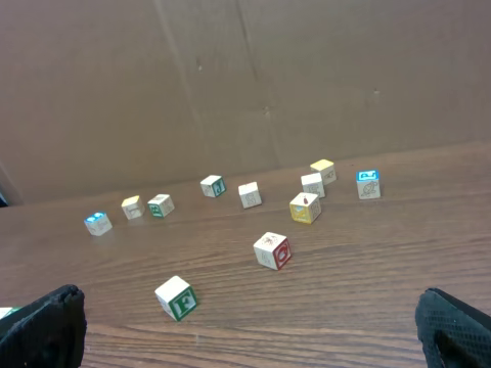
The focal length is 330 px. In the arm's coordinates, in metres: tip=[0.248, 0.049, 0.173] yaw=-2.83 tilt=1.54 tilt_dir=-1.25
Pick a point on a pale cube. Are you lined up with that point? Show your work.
Pale cube: at (176, 295)
Going straight down, the gripper lands: below the picture
Offset right in the picture ≈ -0.132 m
Offset up in the picture ≈ 0.190 m
Picture right, in the arm's axes = (cos(yaw), sin(yaw)) = (cos(-2.83), sin(-2.83)) = (-0.952, -0.307)
Picture up, in the arm's axes = (-sin(yaw), cos(yaw)) = (0.307, -0.952)
Move = offset right * picture right + offset up * picture up = -0.132 * (-0.952, -0.307) + 0.190 * (0.307, -0.952) = (0.184, -0.140) m
Goal = tip + move = (0.248, 0.049) + (0.184, -0.140) = (0.432, -0.091) m
Length of the move = sqrt(0.184^2 + (-0.140)^2) = 0.231 m
Lined up (within 0.02 m)? 0.231 >= 0.02, so no
